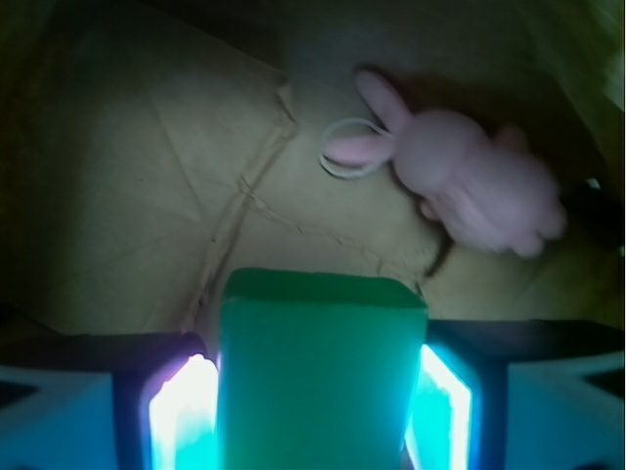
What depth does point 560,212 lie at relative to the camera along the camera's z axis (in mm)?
120

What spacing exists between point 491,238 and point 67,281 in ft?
0.602

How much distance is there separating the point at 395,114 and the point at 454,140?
0.028 meters

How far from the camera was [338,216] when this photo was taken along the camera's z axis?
0.519 ft

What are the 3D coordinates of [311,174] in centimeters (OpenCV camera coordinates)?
(0.7, -3.1, 15.3)

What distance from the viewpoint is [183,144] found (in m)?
0.144

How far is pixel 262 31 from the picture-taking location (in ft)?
0.461

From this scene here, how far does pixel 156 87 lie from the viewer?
0.455 ft

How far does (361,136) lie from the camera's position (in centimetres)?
14.6

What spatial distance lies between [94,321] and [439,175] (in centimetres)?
16.6

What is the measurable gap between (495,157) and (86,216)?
6.73 inches

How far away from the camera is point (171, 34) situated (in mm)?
137

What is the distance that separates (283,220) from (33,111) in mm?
121

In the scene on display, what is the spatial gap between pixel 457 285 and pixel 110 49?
200 millimetres

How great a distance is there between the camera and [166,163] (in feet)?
0.470

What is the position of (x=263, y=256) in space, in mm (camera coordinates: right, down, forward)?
(-16, 8, 156)

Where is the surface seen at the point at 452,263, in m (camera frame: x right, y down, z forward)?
(0.080, 0.013, 0.164)

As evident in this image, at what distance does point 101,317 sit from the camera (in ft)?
0.479
